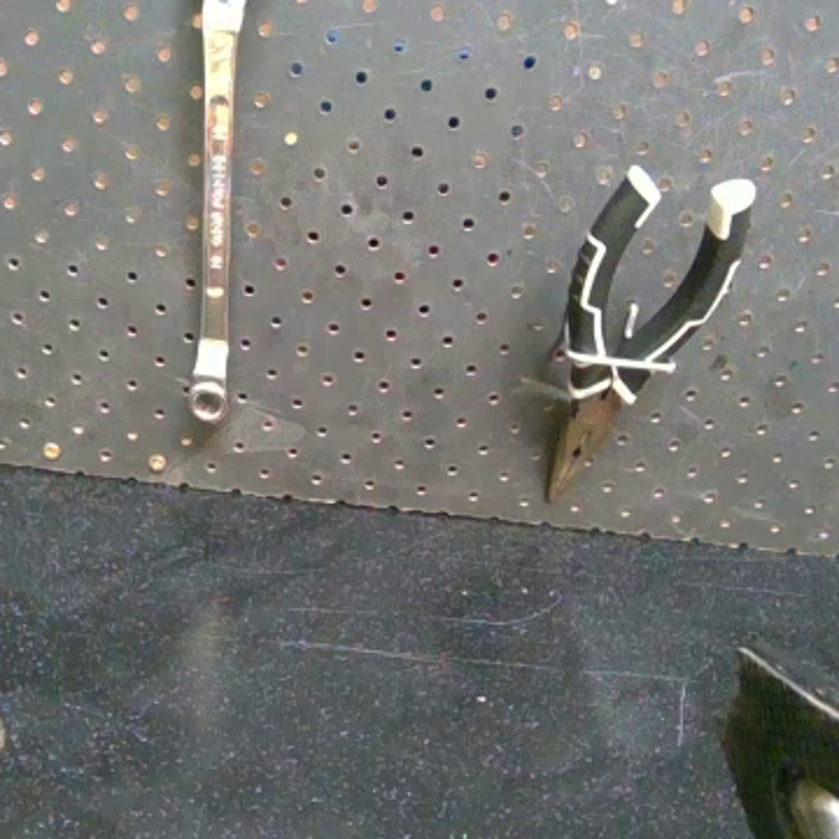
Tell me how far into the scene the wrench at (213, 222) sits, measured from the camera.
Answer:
315 mm
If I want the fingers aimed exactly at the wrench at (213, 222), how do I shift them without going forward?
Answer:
Left 69 mm, up 8 mm
